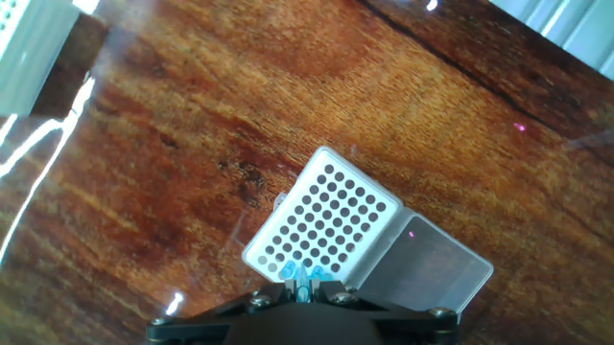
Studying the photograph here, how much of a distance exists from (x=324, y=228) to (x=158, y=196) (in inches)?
6.86

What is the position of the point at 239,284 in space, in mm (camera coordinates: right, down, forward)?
(-69, 113, 422)

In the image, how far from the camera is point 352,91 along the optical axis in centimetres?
40.5

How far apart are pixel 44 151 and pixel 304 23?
0.931 feet

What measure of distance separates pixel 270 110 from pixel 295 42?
0.222 ft

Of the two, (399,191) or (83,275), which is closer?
(399,191)

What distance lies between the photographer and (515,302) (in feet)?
1.326

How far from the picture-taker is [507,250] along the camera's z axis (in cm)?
40.2

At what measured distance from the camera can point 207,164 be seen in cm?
41.9

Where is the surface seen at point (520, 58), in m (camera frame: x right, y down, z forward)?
(0.190, -0.099, 0.393)

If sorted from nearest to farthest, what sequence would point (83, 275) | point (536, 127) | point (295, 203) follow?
point (295, 203) → point (536, 127) → point (83, 275)

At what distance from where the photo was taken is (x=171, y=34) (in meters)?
0.414

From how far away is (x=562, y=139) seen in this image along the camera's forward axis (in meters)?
0.394

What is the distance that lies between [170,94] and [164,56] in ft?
0.120

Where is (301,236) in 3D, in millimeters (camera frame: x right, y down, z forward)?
(-7, 56, 359)

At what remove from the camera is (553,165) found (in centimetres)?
39.6

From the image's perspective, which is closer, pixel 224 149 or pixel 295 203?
pixel 295 203

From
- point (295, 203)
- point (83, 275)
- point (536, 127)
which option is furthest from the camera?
point (83, 275)

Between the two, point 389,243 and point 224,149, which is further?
point 224,149

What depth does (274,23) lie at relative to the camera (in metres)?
0.407

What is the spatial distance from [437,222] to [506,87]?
0.138m

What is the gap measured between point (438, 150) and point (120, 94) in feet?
1.012

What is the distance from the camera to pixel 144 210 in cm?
42.5
